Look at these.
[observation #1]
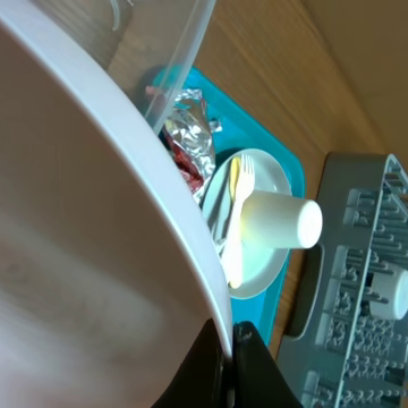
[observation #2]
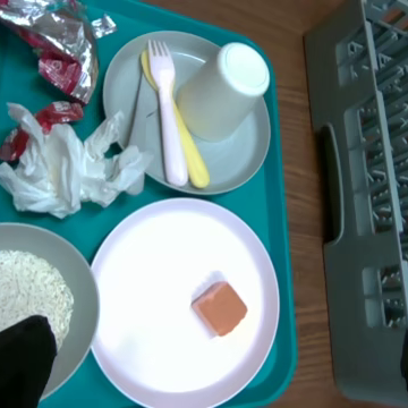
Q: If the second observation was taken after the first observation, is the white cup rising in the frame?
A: Yes.
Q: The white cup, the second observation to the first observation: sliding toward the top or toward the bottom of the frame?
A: Toward the bottom.
